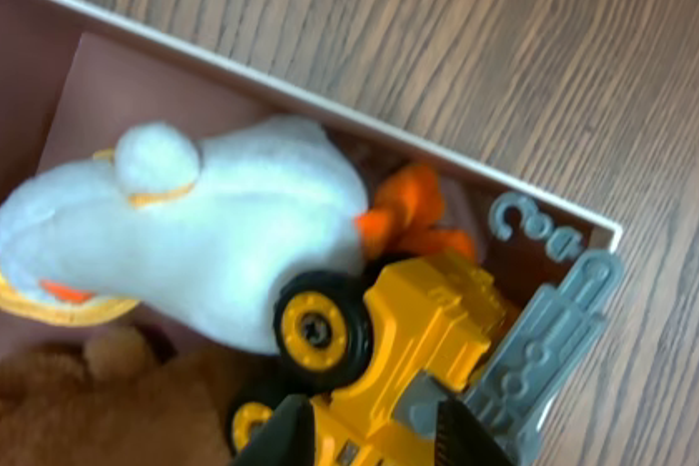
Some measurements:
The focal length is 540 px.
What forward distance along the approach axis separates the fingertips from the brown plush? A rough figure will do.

about 5 cm

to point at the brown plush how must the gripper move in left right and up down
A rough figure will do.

9 cm left / 6 cm down

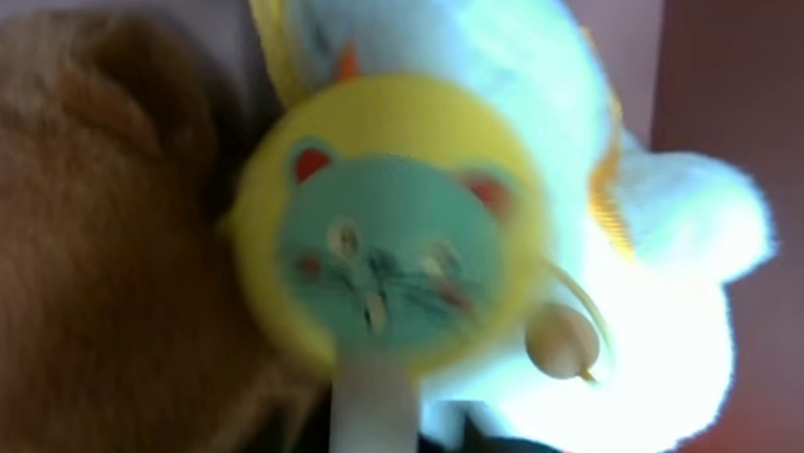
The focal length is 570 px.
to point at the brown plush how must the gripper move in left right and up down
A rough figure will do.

5 cm left / 1 cm up

